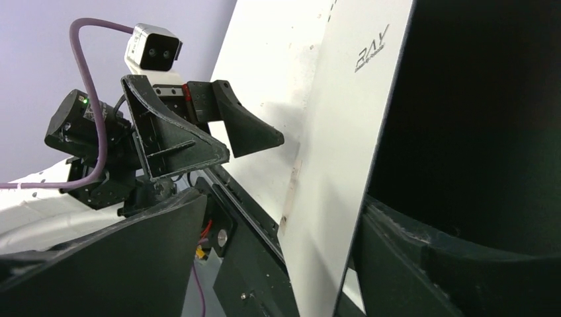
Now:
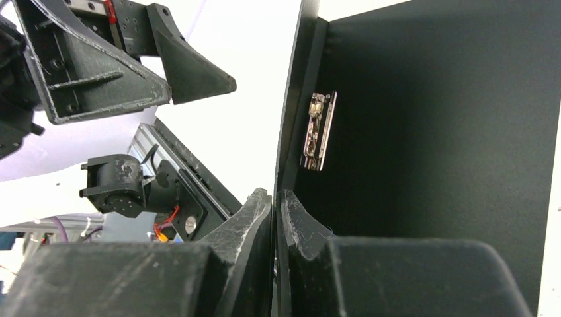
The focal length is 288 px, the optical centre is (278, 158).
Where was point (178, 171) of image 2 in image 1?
[211, 186]
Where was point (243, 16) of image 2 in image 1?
[260, 29]
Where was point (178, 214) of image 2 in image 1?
[211, 229]
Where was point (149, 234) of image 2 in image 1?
hidden
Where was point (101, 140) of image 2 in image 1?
hidden
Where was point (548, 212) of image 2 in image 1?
out of view
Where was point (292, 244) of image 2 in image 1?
on the gripper
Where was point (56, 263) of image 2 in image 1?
on the gripper
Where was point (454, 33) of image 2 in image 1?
out of view
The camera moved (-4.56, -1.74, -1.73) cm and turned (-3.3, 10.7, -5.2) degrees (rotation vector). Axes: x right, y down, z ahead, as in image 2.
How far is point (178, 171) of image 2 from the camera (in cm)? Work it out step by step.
In image 1: (211, 186)
Lens distortion: small
Without the rotation = (211, 186) rotated by (3.3, -10.7, 5.2) degrees = (150, 161)
Disparity in x = 150 - 178 = -28 px
Pixels from centre = 150 - 278 = -128 px
Depth = (focal length · move right - pixels from centre · move ahead) / disparity = (288 · (-4.56) - (-128) · (-1.73)) / (-28) = (-1313.28 - 221.44) / (-28) = -1534.72 / (-28) = 54.8 cm
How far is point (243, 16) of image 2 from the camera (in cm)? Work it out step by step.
In image 1: (260, 29)
Lens distortion: small
Without the rotation = (260, 29) rotated by (3.3, -10.7, 5.2) degrees = (217, 1)
Disparity in x = 217 - 243 = -26 px
Pixels from centre = 217 - 278 = -61 px
Depth = (focal length · move right - pixels from centre · move ahead) / disparity = (288 · (-4.56) - (-61) · (-1.73)) / (-26) = (-1313.28 - 105.53) / (-26) = -1418.81 / (-26) = 54.6 cm
